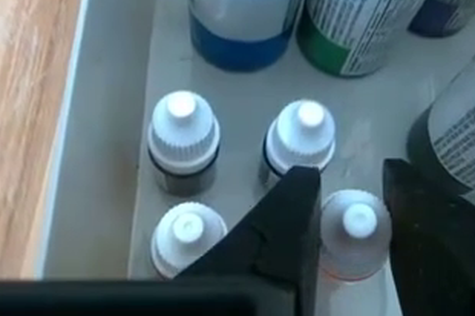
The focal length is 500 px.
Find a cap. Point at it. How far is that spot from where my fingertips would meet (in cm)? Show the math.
Where the fingertips would meet: at (350, 176), depth ≈ 10.9 cm
Cap: at (348, 264), depth ≈ 9.2 cm
Ahead = object depth - fingertip depth = 9.2 - 10.9 = -1.7 cm
Right of the fingertips ≈ -0.2 cm
Down from the fingertips ≈ 1.4 cm
Distance = √(ahead² + right² + down²) = √((-1.7)² + (-0.2)² + 1.4²) = 2.2 cm
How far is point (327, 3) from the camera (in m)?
0.139
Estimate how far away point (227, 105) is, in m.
0.164
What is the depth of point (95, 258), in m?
0.112
